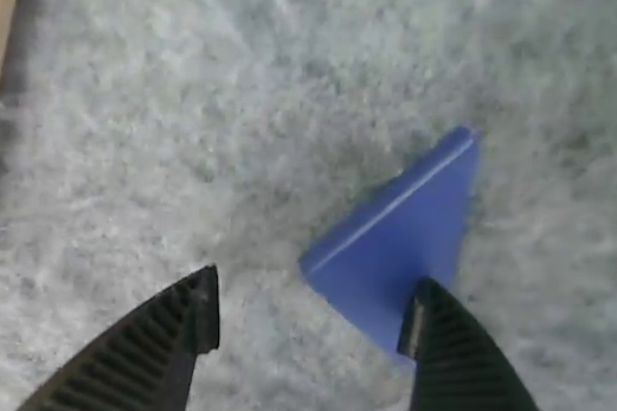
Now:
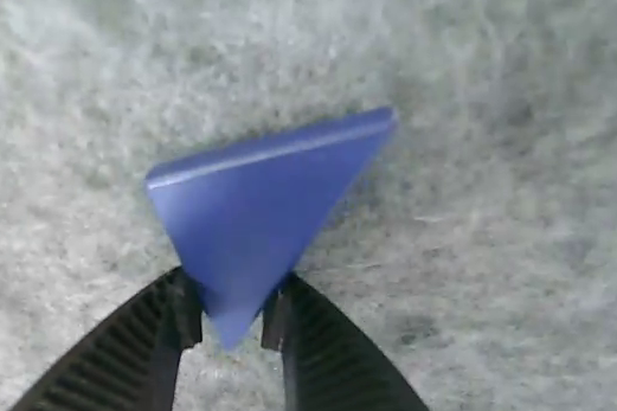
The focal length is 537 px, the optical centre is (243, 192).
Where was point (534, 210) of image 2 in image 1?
[585, 225]
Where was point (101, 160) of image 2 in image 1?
[210, 154]
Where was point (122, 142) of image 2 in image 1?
[232, 139]
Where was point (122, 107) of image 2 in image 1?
[238, 108]
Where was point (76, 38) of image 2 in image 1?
[209, 45]
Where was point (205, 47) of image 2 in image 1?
[320, 62]
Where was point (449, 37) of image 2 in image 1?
[528, 68]
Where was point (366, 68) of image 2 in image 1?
[456, 89]
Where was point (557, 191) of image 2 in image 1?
[604, 209]
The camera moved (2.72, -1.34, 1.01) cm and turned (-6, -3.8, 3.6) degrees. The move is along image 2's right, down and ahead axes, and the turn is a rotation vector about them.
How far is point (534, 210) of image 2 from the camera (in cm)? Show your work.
Same point in image 1: (585, 225)
Lens distortion: small
With the camera's turn undone = (585, 225) rotated by (6, 3.8, -3.6) degrees = (637, 145)
Parallax in x = 637 - 534 = 103 px
Pixels from centre = 637 - 243 = 394 px
Depth = (focal length * move right - pixels from centre * move ahead) / parallax = (537 * 2.72 - 394 * 1.01) / 103 = (1460.64 - 397.94) / 103 = 1062.7 / 103 = 10.3 cm
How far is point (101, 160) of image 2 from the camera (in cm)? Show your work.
Same point in image 1: (210, 154)
Lens distortion: small
With the camera's turn undone = (210, 154) rotated by (6, 3.8, -3.6) degrees = (241, 98)
Parallax in x = 241 - 101 = 140 px
Pixels from centre = 241 - 243 = -2 px
Depth = (focal length * move right - pixels from centre * move ahead) / parallax = (537 * 2.72 - (-2) * 1.01) / 140 = (1460.64 - (-2.02)) / 140 = 1462.66 / 140 = 10.4 cm
